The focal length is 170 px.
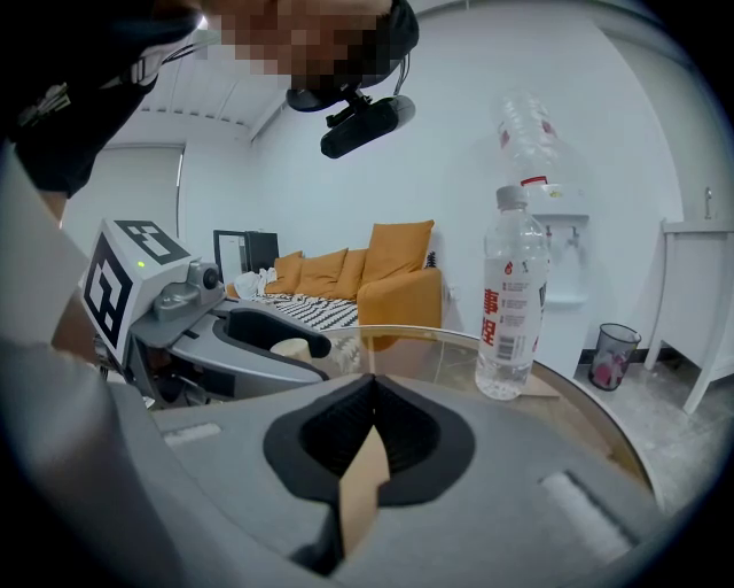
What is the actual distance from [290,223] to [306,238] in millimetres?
376

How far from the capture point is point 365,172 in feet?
3.896

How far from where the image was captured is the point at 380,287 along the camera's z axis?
0.482 m

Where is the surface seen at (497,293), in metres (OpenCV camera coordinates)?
(0.127, 0.006, 0.152)

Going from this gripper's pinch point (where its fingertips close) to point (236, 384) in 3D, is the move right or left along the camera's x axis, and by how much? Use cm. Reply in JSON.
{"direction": "left", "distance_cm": 8.1}

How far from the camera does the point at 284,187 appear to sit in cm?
180.5

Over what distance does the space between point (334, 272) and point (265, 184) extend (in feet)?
6.881

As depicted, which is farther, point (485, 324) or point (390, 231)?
point (390, 231)

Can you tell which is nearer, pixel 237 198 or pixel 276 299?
pixel 276 299

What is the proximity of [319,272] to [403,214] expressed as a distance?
29.66 inches

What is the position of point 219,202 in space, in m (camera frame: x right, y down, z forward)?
(-2.224, -1.241, 1.876)

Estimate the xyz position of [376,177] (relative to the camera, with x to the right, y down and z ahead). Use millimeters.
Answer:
(37, -814, 1147)

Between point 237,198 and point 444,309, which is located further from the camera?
point 237,198

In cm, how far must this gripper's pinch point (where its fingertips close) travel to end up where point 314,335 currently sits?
7.2

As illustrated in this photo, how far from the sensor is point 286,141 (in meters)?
1.679

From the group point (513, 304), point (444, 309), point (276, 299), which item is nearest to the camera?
point (513, 304)

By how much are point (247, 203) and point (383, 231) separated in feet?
8.203

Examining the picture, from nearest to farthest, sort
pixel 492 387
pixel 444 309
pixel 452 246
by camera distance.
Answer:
pixel 492 387
pixel 452 246
pixel 444 309

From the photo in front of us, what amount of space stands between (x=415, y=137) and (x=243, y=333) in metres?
1.381

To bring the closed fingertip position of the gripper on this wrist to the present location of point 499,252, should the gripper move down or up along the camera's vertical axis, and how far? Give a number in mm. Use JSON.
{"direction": "up", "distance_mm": 88}

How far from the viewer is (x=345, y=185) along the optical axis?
1.308 meters

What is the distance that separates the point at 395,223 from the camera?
1146 mm

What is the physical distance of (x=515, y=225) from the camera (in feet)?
0.440

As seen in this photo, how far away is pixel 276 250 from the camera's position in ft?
6.729

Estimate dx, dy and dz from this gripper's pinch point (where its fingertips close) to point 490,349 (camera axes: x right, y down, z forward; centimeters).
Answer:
(13.9, 1.6, 5.7)

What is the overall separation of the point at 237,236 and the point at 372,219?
154.6 centimetres

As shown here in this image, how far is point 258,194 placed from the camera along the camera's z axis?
2239 millimetres
